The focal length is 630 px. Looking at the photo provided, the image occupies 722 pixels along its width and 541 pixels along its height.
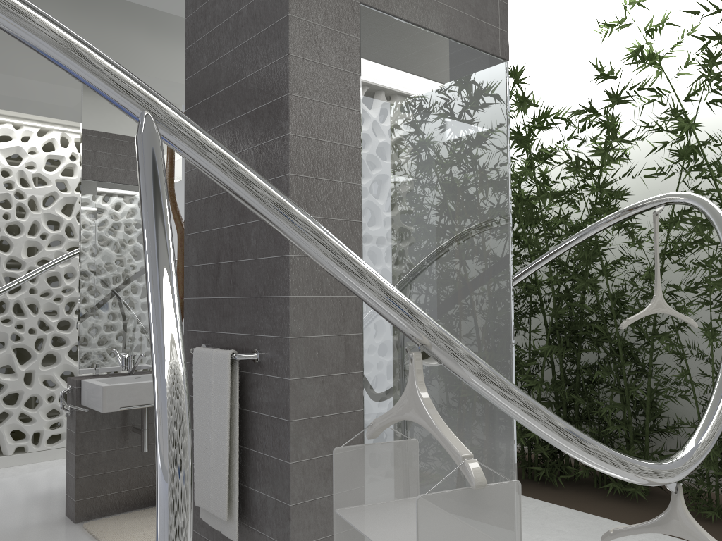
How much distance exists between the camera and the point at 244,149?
2271 millimetres

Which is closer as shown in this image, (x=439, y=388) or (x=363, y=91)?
(x=363, y=91)

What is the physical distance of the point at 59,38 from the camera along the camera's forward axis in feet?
3.04

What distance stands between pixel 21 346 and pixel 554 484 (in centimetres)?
481

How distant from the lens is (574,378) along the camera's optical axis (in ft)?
17.3

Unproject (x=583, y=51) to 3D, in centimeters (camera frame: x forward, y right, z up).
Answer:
(578, 206, 203)

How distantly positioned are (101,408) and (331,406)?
1.93 m

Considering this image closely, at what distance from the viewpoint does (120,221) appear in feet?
13.4

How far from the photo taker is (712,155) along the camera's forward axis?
491 centimetres

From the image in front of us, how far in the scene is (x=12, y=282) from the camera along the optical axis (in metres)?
4.85

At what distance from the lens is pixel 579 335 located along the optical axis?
5.14 meters

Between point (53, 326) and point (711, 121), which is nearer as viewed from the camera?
point (711, 121)

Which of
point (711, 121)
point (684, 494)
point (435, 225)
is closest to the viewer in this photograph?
point (435, 225)

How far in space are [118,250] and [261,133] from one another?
2.27 m

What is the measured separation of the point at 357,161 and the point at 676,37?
4192 millimetres

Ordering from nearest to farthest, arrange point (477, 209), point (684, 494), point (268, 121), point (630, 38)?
point (268, 121), point (477, 209), point (684, 494), point (630, 38)

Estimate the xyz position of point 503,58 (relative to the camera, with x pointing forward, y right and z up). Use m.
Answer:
(2.82, 0.64, 0.96)

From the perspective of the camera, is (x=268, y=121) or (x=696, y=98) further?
(x=696, y=98)

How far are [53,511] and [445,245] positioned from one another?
10.3 feet

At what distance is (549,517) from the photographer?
419 cm

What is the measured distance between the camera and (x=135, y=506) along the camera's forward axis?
395 centimetres

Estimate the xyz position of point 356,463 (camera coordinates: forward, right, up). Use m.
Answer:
(1.32, -0.01, -0.41)

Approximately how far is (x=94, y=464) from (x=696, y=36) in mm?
4670
